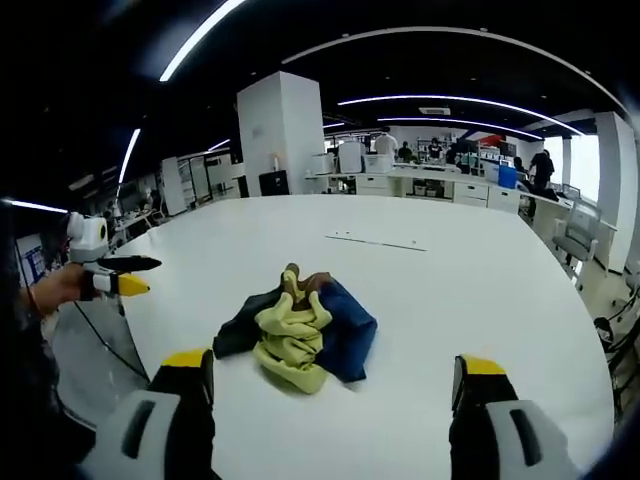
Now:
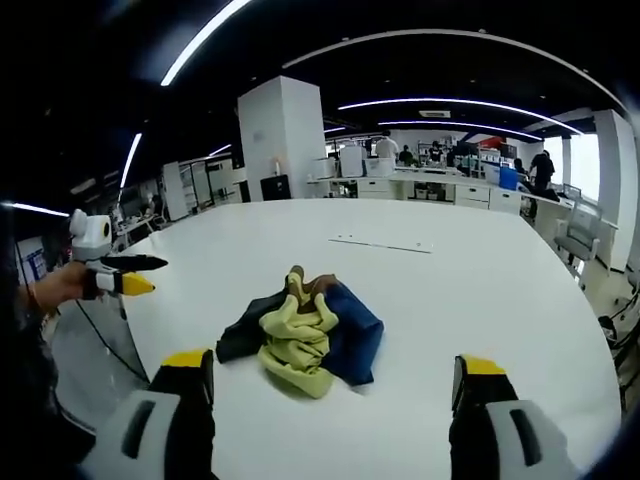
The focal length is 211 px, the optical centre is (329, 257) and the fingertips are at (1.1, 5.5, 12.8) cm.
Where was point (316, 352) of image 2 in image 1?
[310, 349]
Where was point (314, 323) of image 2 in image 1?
[308, 320]
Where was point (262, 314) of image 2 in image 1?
[258, 311]
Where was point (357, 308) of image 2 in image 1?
[351, 305]
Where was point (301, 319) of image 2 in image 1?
[295, 316]
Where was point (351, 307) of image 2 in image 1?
[345, 304]
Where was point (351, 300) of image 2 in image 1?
[345, 297]
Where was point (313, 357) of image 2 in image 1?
[307, 354]
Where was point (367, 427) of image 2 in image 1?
[360, 424]
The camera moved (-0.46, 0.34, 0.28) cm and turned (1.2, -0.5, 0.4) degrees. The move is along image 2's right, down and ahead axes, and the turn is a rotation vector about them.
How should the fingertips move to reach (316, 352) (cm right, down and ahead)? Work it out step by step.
Same point in image 1: (310, 349)
Lens distortion: small
Corrected for the turn = (310, 349) rotated by (-1.2, 0.5, -0.4) degrees = (312, 354)
Shift in x = 312 − 316 = -4 px, too small to triangulate
Estimated depth ≈ 22.2 cm
Right of the camera ≈ -1.4 cm
Down from the camera ≈ 10.8 cm
Offset = (right, down, depth) − fingertips = (-1.4, 10.8, 22.2) − (1.1, 5.5, 12.8) = (-2.5, 5.3, 9.4) cm
Between the fingers? no
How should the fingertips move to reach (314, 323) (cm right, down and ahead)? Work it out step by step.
Same point in image 1: (308, 320)
Lens distortion: small
Corrected for the turn = (308, 320) rotated by (-1.2, 0.5, -0.4) degrees = (310, 325)
Shift in x = 310 − 314 = -4 px, too small to triangulate
Estimated depth ≈ 23.8 cm
Right of the camera ≈ -1.7 cm
Down from the camera ≈ 7.7 cm
Offset = (right, down, depth) − fingertips = (-1.7, 7.7, 23.8) − (1.1, 5.5, 12.8) = (-2.8, 2.2, 11.0) cm
Between the fingers? no
